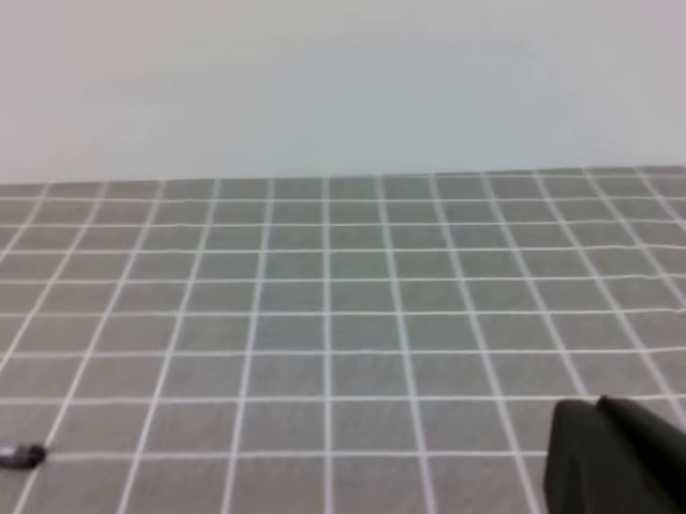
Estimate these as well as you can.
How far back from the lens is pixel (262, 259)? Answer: about 0.481 m
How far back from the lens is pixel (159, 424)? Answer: about 0.347 m
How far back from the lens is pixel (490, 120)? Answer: about 0.574 m
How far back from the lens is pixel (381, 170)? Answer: about 0.595 m
